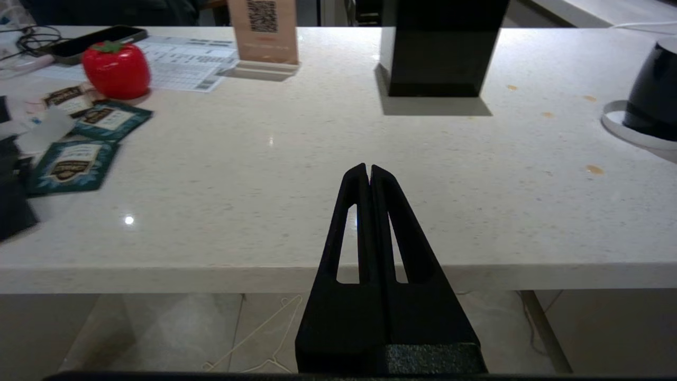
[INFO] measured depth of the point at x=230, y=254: 0.284 m.
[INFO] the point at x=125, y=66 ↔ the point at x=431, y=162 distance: 0.406 m.
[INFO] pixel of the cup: x=653, y=90
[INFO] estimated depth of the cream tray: Not in this picture.
